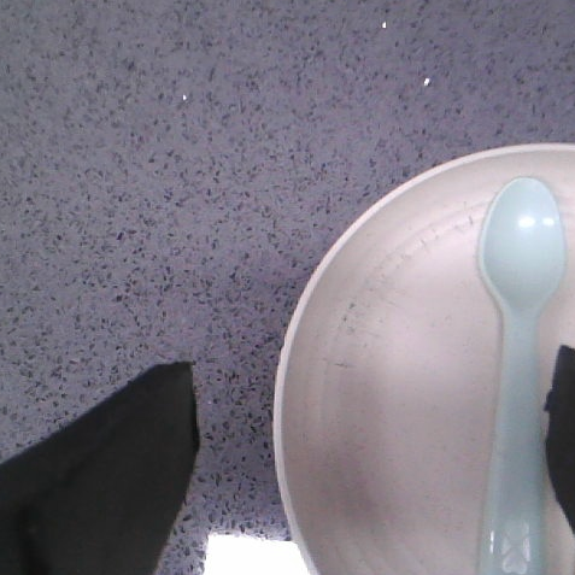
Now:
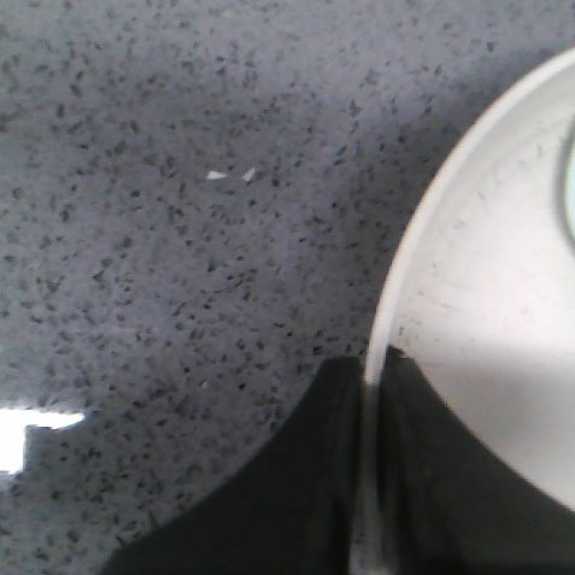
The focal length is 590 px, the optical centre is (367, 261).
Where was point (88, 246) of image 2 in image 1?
[226, 259]
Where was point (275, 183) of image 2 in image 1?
[328, 210]
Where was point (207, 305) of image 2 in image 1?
[292, 285]
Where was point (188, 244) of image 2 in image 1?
[279, 251]
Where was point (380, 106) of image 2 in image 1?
[390, 154]
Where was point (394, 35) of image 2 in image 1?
[395, 112]
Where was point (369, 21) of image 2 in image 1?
[378, 107]
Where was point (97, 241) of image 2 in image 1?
[230, 256]
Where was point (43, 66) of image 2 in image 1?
[200, 169]
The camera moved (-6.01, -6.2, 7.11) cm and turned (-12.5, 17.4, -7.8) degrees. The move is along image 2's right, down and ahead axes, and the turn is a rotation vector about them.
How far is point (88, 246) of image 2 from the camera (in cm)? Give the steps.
Match in image 1: (226, 259)
Lens distortion: small
Without the rotation = (226, 259) rotated by (12.5, -17.4, 7.8) degrees = (18, 82)
Parallax in y = 82 − 246 = -164 px
Pixels from centre = 82 − 261 = -179 px
Depth = (focal length × move down − pixels from centre × move ahead) ÷ parallax = (590 × (-6.2) − (-179) × 7.11) ÷ (-164) = (-3658 − (-1272.69)) ÷ (-164) = -2385.31 ÷ (-164) = 14.5 cm
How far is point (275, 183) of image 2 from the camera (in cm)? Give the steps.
Match in image 1: (328, 210)
Lens distortion: small
Without the rotation = (328, 210) rotated by (12.5, -17.4, 7.8) degrees = (150, 48)
Parallax in y = 48 − 183 = -135 px
Pixels from centre = 48 − 261 = -213 px
Depth = (focal length × move down − pixels from centre × move ahead) ÷ parallax = (590 × (-6.2) − (-213) × 7.11) ÷ (-135) = (-3658 − (-1514.43)) ÷ (-135) = -2143.57 ÷ (-135) = 15.9 cm
